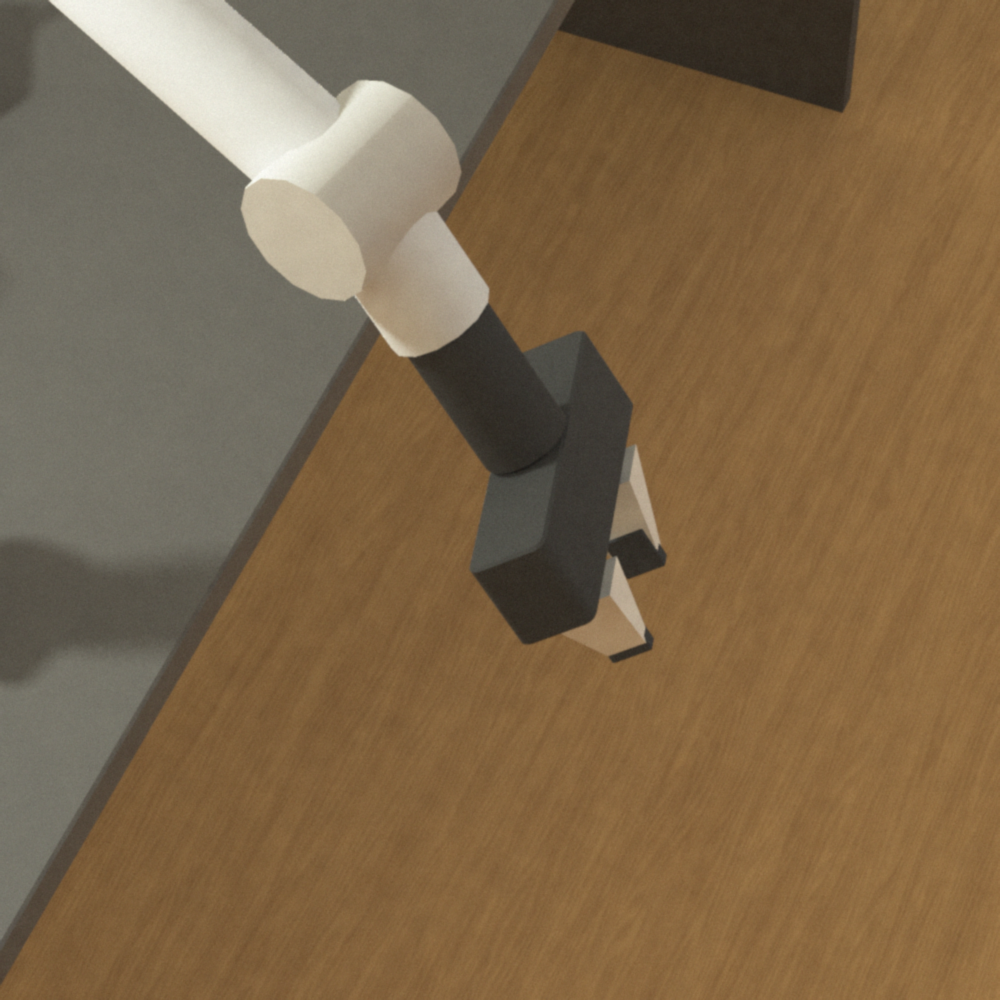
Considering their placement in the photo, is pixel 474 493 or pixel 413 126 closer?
pixel 413 126

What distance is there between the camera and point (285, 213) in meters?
1.52

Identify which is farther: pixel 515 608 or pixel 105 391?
pixel 105 391

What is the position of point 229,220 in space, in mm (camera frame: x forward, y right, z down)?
(2288, -162, -167)

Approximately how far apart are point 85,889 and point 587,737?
400 millimetres

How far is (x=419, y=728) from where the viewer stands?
293.6cm

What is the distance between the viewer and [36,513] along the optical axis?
7.037 ft

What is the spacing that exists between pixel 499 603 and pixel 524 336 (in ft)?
5.36

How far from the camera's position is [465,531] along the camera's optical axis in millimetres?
3058

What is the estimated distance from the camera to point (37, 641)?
2.09 meters

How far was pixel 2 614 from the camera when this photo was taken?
2.10 meters

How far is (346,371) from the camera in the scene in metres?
2.23

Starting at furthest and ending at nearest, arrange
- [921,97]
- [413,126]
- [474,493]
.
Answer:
[921,97], [474,493], [413,126]

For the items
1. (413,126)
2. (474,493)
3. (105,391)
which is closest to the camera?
(413,126)

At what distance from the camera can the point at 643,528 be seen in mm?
1665

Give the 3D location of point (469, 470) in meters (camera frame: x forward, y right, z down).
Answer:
(3.098, -0.025, -0.024)

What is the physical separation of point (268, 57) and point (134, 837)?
4.646 feet

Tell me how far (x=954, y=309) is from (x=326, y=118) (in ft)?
5.72

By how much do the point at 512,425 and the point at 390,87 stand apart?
0.15m

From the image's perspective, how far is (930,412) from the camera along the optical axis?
10.300 ft

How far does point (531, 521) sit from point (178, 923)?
4.326 ft

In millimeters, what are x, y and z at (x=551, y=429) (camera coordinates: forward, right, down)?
(1594, 21, -29)

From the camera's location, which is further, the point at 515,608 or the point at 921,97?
the point at 921,97
